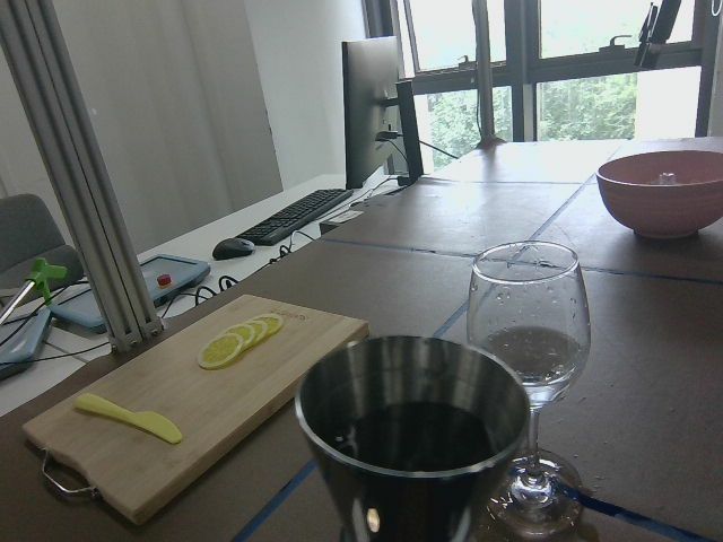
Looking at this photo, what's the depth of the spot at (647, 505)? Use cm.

Depth: 37.8 centimetres.

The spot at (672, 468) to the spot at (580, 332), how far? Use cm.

18.1 centimetres

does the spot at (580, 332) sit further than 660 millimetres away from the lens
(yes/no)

no

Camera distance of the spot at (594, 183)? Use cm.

Approximately 105.6 centimetres.

